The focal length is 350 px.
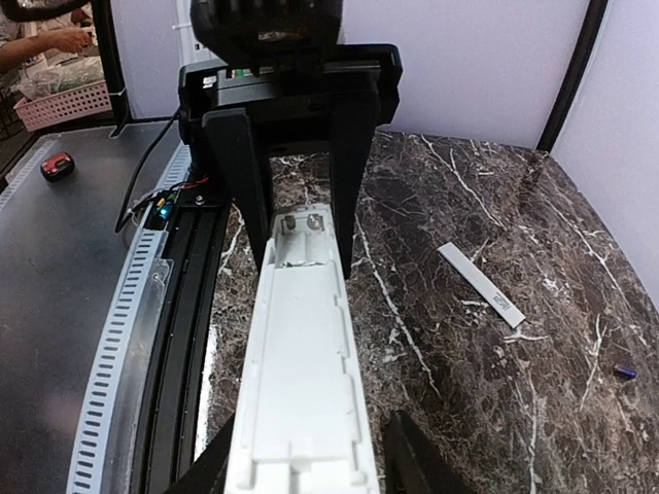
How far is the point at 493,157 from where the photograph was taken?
2.164ft

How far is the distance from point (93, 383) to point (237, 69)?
343mm

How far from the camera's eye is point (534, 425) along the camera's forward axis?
0.982 ft

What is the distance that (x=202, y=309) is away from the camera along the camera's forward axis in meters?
0.381

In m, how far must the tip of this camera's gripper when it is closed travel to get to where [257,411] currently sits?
0.033

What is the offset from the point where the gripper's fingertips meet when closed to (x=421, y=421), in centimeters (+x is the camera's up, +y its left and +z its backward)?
(-11.8, -10.0, -21.4)

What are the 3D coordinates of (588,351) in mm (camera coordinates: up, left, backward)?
(-137, -356, -360)

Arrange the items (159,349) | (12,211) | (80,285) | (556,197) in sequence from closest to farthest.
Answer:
(159,349) < (80,285) < (12,211) < (556,197)

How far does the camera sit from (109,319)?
35.5 centimetres

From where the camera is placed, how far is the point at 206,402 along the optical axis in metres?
0.308

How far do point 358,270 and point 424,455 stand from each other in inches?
14.34

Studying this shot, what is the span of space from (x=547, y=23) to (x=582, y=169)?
338 millimetres

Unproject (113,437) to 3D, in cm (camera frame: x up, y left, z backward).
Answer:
(-18.4, 19.9, -26.7)

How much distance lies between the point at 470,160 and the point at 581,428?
51.8 centimetres

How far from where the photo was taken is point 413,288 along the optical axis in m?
0.421

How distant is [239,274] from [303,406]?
361mm

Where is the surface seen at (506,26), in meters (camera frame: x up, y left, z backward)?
(0.453, -0.381, -0.554)

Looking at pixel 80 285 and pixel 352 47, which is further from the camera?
pixel 80 285

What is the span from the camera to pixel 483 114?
704 mm

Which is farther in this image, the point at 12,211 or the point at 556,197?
the point at 556,197

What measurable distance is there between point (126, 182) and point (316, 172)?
1.062 feet

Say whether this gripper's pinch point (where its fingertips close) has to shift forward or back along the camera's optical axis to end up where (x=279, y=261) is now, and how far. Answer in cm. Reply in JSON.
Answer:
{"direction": "forward", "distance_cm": 3.6}

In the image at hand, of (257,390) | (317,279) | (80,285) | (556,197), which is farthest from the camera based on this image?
(556,197)

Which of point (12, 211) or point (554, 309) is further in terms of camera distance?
point (12, 211)

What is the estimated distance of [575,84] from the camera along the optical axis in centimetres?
61.7

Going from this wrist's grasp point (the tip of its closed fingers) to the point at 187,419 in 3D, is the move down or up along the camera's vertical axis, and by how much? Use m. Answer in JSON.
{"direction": "down", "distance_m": 0.112}

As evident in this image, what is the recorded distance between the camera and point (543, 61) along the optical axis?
606 mm
